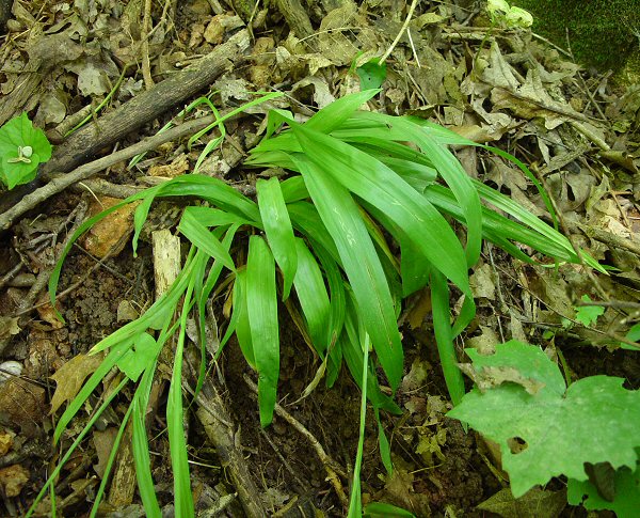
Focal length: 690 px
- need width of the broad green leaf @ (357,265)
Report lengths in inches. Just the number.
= 1.2
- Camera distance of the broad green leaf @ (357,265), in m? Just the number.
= 0.601
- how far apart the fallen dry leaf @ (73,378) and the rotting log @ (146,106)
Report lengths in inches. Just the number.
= 12.4
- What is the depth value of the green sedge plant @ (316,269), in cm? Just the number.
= 64.9
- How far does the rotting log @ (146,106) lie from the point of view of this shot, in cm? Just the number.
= 77.6
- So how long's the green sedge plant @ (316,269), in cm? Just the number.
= 53.9
